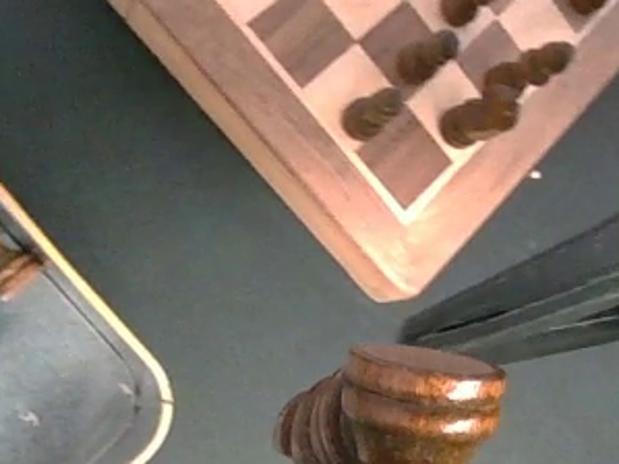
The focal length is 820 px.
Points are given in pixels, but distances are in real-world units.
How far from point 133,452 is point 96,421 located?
0.151 ft

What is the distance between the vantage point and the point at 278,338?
0.304 metres

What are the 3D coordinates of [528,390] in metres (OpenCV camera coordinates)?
(0.094, 0.068, 0.341)

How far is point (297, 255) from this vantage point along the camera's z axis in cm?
31.1

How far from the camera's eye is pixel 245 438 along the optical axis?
0.964ft

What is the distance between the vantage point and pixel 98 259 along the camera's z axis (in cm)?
28.5

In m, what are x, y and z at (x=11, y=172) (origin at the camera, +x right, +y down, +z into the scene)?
(-0.098, -0.019, 0.279)

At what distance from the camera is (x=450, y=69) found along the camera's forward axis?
32.0 centimetres

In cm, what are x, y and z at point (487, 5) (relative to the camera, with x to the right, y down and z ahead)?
(7.4, -9.4, 33.2)

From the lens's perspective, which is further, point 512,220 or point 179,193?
point 512,220

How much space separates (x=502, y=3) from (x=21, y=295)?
0.218 meters

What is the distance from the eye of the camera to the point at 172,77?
0.304 m

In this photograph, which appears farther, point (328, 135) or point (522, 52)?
point (522, 52)

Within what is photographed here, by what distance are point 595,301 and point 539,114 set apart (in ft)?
0.797

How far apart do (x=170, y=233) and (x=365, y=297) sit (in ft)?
0.260

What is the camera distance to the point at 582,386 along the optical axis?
35.1 cm

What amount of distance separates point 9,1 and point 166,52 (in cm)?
5.4

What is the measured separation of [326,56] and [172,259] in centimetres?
9.2

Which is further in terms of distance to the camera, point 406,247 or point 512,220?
point 512,220

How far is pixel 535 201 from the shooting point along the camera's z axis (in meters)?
0.356

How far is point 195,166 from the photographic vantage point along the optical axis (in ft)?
0.991
